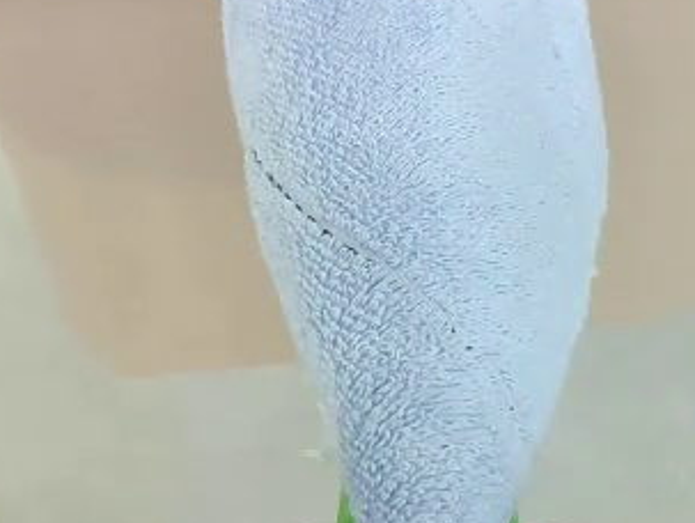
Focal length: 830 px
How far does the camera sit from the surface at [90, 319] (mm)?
630

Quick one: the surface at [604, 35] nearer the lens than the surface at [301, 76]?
No.

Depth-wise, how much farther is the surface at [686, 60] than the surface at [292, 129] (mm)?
391

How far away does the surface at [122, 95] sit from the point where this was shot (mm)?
532

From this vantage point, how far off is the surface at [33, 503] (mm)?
2069

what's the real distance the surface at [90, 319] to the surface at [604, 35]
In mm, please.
431

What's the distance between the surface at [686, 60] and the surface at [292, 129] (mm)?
468

